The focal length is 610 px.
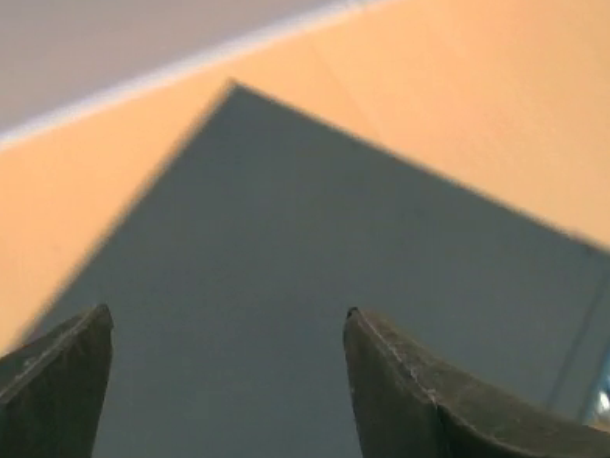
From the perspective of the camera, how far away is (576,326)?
0.334m

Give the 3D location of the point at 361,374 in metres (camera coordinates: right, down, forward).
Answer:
(0.012, 0.032, 0.132)

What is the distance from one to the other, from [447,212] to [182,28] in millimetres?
258

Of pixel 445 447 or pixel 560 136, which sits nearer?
pixel 445 447

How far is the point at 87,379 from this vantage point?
5.00 inches

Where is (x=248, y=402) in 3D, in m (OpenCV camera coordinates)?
(-0.030, 0.091, 0.314)

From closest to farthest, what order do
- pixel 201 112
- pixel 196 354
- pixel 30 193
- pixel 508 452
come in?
pixel 508 452 < pixel 196 354 < pixel 30 193 < pixel 201 112

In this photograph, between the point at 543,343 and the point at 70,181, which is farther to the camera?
the point at 70,181

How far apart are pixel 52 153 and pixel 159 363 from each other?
201 millimetres

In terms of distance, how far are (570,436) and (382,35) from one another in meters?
0.451

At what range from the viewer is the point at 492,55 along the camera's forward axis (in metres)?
0.473

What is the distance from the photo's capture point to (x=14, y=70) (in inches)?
17.00

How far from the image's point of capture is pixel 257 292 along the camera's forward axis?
34.2cm

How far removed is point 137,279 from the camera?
0.346 meters

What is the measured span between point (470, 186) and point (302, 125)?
0.122 meters

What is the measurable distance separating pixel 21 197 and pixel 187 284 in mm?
162

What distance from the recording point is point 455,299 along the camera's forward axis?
341 millimetres

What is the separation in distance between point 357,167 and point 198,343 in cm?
14.4

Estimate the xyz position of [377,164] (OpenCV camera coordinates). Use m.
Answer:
(0.043, -0.039, 0.381)

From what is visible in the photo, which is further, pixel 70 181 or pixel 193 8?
pixel 193 8

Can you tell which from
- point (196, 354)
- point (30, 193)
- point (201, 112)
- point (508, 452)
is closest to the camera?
point (508, 452)

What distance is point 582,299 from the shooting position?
1.118ft

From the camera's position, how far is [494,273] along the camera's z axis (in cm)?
34.8
